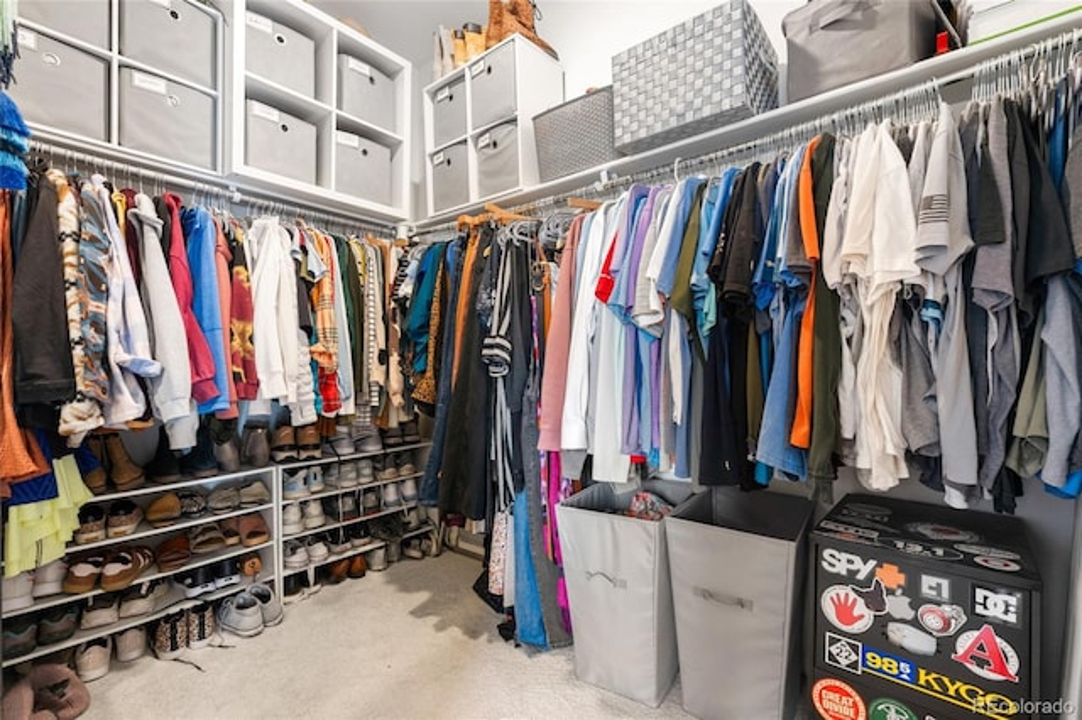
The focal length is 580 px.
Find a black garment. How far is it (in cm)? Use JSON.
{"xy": [43, 315], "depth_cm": 148.4}
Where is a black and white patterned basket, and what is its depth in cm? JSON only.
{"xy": [575, 136], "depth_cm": 214.9}
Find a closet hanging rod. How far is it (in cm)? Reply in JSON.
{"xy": [207, 188], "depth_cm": 213.7}
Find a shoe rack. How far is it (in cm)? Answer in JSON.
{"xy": [359, 496], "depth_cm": 263.0}
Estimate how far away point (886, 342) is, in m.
1.304
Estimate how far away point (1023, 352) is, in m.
1.230
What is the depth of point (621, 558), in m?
1.737
